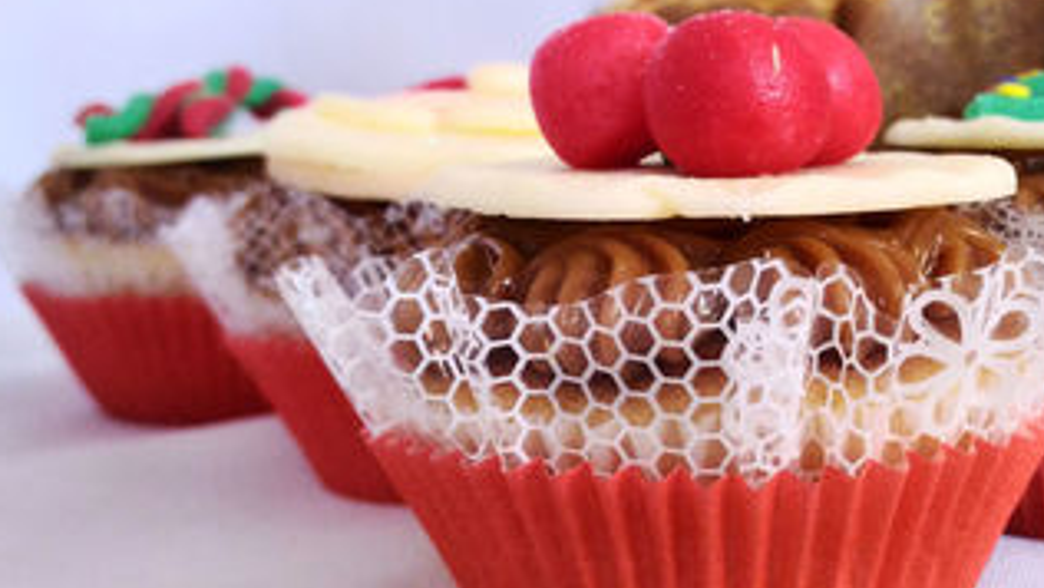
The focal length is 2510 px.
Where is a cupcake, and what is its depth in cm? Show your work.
Position in the image: (705, 378)
Edge pixels: (289, 265), (1022, 483)
Apparent span = sqrt((1022 - 289)^2 + (483 - 265)^2) = 765 px
Actual span: about 7.6 cm
Distance = focal length * actual span / apparent span = 2510 * 7.6 / 765 = 24.9 cm
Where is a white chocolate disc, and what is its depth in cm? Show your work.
Position in the image: (718, 193)
Edge pixels: (421, 193), (1009, 180)
Apparent span = sqrt((1009 - 421)^2 + (193 - 180)^2) = 588 px
Actual span: about 5.8 cm
Distance = focal length * actual span / apparent span = 2510 * 5.8 / 588 = 24.8 cm
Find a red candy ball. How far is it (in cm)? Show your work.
Position in the image: (735, 97)
Edge pixels: (649, 74), (824, 120)
Apparent span = sqrt((824 - 649)^2 + (120 - 74)^2) = 181 px
Actual span: about 1.8 cm
Distance = focal length * actual span / apparent span = 2510 * 1.8 / 181 = 25.0 cm
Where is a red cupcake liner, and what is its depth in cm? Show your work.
Position in the image: (718, 569)
Edge pixels: (454, 576), (982, 563)
Apparent span = sqrt((982 - 454)^2 + (576 - 563)^2) = 528 px
Actual span: about 5.3 cm
Distance = focal length * actual span / apparent span = 2510 * 5.3 / 528 = 25.2 cm
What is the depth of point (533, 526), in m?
0.25
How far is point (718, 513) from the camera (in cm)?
24.3
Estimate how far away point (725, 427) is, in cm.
24.1
